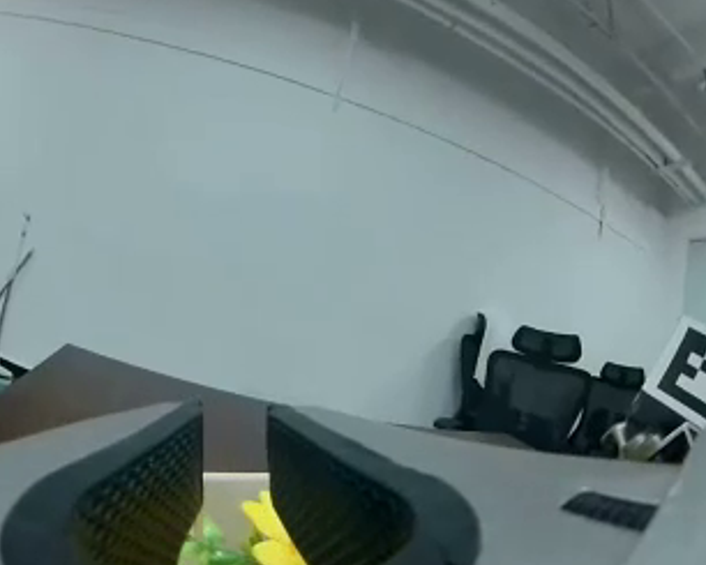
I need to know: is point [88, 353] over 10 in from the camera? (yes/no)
yes
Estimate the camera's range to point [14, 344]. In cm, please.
123.1 cm.
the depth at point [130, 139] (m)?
1.380 m or so.
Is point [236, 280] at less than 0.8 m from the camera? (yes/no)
no
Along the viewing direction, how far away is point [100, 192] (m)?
It's 1.346 m away.
